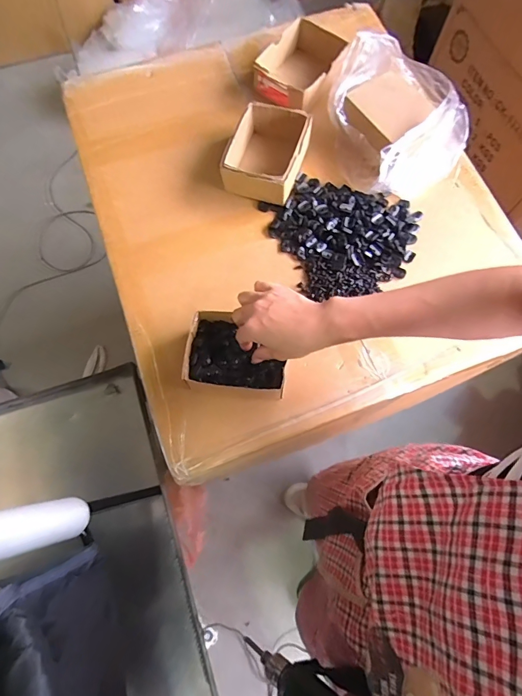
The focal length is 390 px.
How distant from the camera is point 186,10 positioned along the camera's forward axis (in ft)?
5.13

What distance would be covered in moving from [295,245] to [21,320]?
1266 mm

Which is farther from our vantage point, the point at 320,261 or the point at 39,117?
the point at 39,117

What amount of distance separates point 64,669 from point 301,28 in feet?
2.94

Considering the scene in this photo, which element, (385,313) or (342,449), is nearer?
(385,313)

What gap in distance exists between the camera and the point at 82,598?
1.220ft

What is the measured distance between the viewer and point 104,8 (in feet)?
5.72

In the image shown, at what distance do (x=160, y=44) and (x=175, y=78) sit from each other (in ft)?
3.87

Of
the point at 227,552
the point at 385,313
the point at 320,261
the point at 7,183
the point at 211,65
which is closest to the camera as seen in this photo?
the point at 385,313

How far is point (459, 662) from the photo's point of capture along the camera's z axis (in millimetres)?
216

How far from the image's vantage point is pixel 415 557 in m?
0.28

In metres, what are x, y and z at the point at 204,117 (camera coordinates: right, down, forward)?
(-0.095, -0.389, 0.663)

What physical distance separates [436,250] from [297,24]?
45.1 centimetres

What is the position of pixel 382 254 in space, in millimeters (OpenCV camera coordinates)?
(180, -138, 581)

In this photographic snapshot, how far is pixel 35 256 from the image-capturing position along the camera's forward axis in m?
1.56

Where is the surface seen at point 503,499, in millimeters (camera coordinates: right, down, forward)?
(136, 85, 221)

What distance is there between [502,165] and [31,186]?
173.8cm

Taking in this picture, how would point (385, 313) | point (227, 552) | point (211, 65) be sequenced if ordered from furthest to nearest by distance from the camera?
point (227, 552), point (211, 65), point (385, 313)

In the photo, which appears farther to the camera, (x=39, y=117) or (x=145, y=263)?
(x=39, y=117)

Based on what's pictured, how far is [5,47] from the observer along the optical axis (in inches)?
66.81

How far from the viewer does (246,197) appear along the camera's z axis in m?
0.62

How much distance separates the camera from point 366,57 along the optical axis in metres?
0.64

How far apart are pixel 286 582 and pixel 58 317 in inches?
48.49
